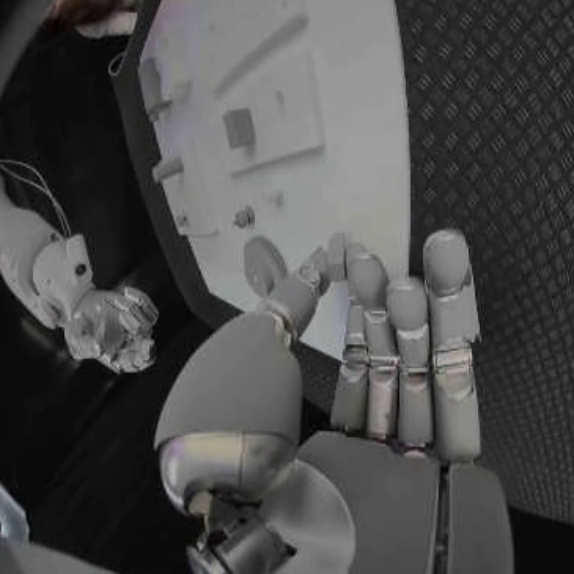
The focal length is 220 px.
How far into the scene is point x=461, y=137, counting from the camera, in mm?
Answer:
73 mm
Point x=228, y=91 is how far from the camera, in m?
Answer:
0.159 m
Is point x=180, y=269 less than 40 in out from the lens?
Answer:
yes
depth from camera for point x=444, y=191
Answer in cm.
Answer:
9.1 cm
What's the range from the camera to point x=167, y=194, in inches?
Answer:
12.6 in
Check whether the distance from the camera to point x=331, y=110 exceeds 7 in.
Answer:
no
